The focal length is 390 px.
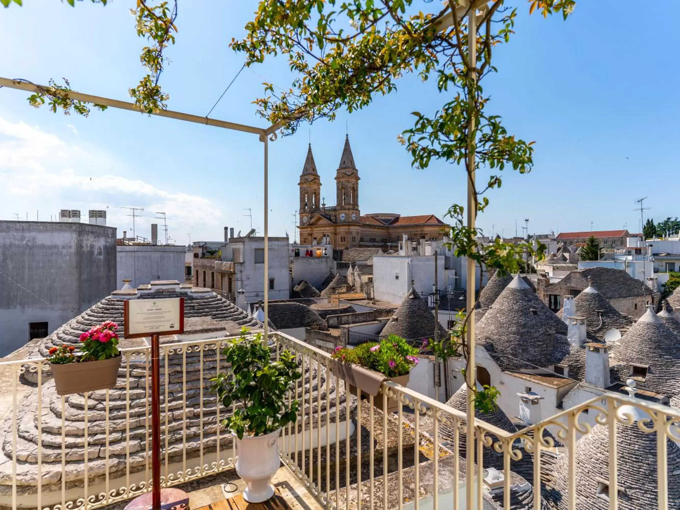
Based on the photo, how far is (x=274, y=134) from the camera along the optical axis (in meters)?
3.25

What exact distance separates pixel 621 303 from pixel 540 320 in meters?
10.2

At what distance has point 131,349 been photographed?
9.57 feet

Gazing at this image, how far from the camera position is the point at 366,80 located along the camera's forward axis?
2.29m

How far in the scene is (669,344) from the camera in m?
11.4

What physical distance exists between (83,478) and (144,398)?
2.97 feet

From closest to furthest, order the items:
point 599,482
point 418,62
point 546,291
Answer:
point 418,62 → point 599,482 → point 546,291

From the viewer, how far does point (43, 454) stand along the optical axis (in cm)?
369

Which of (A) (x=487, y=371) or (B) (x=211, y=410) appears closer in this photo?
(B) (x=211, y=410)

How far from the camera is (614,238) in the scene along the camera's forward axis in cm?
5960

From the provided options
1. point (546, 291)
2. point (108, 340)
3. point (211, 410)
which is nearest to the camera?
point (108, 340)

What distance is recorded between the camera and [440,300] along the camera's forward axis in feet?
72.6

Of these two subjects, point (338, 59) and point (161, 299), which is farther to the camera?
point (161, 299)

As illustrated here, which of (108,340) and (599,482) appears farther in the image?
(599,482)

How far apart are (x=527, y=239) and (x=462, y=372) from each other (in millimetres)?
624

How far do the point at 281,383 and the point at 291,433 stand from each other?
97cm

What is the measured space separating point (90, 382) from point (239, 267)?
887 inches

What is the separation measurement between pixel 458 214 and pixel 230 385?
79.5 inches

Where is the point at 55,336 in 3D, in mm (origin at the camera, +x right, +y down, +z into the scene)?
(-5657, 1619, 7941)

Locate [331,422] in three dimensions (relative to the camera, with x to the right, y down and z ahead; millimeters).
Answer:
(-93, 1893, 4463)

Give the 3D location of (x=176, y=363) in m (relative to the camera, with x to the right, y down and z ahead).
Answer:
(-2.09, 1.39, 5.07)

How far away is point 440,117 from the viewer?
1561 millimetres

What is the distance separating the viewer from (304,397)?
9.14ft
